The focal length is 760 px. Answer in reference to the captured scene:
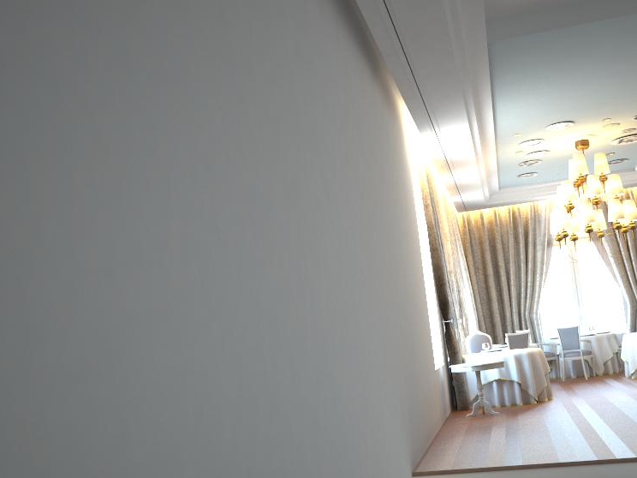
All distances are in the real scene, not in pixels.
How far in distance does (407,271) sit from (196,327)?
6489 mm

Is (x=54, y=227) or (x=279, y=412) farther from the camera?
(x=279, y=412)

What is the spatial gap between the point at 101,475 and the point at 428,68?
267 inches

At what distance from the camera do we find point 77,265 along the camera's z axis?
2018 millimetres

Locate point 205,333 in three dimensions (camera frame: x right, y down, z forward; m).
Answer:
(-0.42, 0.35, 2.79)

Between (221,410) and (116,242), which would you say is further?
(221,410)

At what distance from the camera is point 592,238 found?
1776cm

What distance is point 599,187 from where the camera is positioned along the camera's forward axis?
1258 centimetres

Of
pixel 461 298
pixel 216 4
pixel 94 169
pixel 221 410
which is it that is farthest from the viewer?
pixel 461 298

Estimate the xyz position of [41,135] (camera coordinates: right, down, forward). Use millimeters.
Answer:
(-706, -262, 1948)

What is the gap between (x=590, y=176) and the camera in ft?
41.5

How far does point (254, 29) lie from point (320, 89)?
1.50m

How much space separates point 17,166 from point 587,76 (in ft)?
30.2

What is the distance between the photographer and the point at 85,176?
2.13 meters

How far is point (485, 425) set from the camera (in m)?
9.98

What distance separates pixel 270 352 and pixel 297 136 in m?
1.58

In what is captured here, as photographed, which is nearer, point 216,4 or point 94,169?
point 94,169

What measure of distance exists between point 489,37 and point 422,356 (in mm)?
3798

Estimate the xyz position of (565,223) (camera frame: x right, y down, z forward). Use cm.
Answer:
(414, -26, 1276)

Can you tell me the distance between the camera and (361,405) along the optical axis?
5346mm

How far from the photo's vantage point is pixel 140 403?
224 cm

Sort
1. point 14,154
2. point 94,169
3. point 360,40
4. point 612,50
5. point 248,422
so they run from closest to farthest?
point 14,154
point 94,169
point 248,422
point 360,40
point 612,50

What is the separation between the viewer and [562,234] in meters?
12.8
